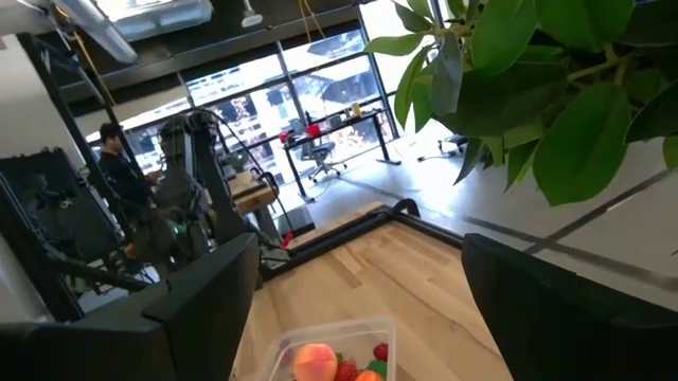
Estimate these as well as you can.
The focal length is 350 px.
How deep is the strawberry at x=379, y=350 relative to the fingertips, in the gripper's pointing direction (mm)? Digits only. 243
I need to line up with the strawberry at x=379, y=350. How far sideways (mm)? right: 40
